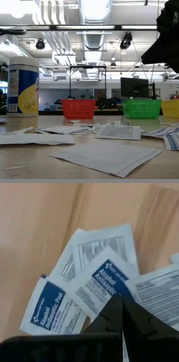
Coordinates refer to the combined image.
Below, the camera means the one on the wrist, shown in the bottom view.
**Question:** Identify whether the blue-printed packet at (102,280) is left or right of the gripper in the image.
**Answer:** Left

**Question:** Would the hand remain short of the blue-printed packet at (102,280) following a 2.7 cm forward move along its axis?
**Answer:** No

